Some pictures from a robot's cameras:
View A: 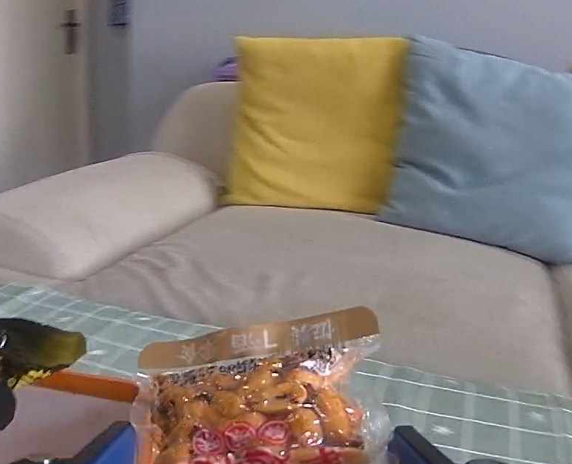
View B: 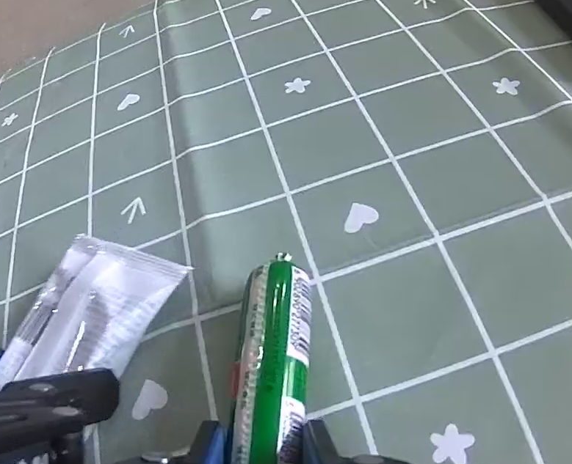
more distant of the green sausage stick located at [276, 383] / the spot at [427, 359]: the spot at [427, 359]
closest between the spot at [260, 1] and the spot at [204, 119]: the spot at [204, 119]
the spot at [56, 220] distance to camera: 26 cm
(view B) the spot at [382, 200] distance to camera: 22 cm
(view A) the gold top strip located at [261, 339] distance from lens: 18 cm
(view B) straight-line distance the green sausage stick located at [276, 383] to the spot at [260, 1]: 30 cm
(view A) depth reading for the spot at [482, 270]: 85 cm
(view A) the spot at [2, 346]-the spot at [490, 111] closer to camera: the spot at [2, 346]
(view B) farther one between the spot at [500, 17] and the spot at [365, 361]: the spot at [500, 17]
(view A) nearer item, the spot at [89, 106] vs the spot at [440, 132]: the spot at [440, 132]
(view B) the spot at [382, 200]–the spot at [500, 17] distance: 16 cm
